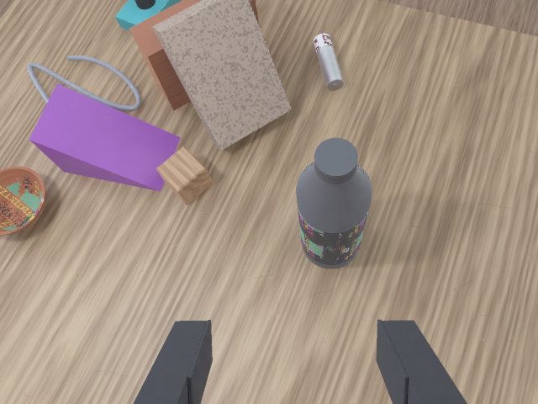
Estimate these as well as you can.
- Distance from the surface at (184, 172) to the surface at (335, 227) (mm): 195
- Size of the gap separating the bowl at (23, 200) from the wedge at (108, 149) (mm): 20
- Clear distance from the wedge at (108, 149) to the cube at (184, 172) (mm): 3
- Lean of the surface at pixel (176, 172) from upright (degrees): 90
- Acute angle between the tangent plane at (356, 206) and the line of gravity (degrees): 25
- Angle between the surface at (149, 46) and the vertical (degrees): 90
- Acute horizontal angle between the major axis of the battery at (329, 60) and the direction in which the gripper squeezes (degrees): 79
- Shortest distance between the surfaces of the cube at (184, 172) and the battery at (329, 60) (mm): 172
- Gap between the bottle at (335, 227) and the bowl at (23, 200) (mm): 275
